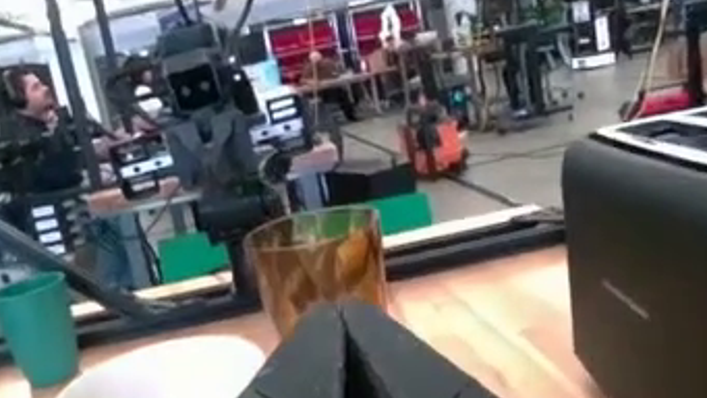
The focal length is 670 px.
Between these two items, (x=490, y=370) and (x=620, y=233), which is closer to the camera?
(x=620, y=233)

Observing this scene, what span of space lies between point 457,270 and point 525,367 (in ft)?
0.87

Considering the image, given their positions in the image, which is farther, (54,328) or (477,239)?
(477,239)

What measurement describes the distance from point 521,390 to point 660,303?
168mm

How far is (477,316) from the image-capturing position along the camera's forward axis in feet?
2.15

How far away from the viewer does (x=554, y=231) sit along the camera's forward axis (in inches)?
32.91

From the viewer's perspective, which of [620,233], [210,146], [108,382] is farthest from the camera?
[210,146]

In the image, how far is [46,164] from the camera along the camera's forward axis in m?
2.21

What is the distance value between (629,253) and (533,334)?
0.712ft

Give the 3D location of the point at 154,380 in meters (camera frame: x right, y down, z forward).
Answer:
(-0.150, 0.137, 0.487)

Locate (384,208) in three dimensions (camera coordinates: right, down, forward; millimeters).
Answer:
(90, 31, 2152)

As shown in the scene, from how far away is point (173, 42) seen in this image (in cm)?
61.4

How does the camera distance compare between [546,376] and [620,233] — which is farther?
[546,376]

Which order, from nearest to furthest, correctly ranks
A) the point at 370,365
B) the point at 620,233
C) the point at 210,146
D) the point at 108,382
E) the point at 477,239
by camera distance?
1. the point at 370,365
2. the point at 620,233
3. the point at 108,382
4. the point at 210,146
5. the point at 477,239

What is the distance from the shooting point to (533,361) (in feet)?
1.79

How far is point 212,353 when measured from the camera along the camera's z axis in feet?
1.57

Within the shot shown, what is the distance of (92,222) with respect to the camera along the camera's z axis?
2.16 metres

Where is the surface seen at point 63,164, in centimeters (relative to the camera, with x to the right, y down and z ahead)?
(-101.2, -12.1, 223.8)

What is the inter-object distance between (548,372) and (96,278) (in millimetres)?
499

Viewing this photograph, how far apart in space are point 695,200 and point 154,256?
1.86 meters

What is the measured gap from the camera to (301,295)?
1.373ft

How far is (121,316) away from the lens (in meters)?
0.77

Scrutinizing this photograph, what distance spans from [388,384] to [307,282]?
13.44 inches
